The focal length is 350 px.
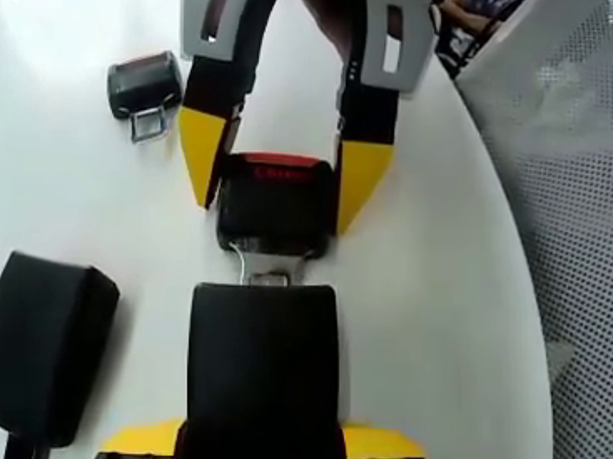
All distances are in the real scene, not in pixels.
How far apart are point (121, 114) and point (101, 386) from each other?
160 mm

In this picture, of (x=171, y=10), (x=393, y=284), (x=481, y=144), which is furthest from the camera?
(x=171, y=10)

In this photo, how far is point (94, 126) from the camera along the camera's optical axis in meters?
0.19

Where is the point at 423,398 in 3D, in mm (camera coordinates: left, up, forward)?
(-50, -68, 129)

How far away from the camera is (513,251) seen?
17.7cm

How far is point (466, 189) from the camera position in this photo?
19.7cm

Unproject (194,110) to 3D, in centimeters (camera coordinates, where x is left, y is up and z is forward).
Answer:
(4.4, 4.9, 13.4)

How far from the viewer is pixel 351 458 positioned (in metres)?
0.08

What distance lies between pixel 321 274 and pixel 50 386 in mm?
120

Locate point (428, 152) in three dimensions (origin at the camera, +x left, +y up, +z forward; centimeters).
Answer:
(-7.7, 4.8, 20.9)

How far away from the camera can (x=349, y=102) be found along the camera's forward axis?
0.13 m

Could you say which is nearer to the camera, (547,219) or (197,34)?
(197,34)

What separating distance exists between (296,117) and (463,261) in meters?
0.13

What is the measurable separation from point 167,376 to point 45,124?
202mm

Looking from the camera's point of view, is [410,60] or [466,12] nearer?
[410,60]

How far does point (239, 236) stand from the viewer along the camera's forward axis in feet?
0.48

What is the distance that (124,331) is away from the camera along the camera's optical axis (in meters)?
0.13

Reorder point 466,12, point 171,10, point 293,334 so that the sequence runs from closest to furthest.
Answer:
point 293,334 < point 171,10 < point 466,12

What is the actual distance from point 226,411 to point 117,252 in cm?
9.6

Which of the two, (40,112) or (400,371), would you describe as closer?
(400,371)

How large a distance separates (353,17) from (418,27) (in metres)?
0.03

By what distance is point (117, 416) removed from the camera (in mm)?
108

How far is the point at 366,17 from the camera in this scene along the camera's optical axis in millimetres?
119
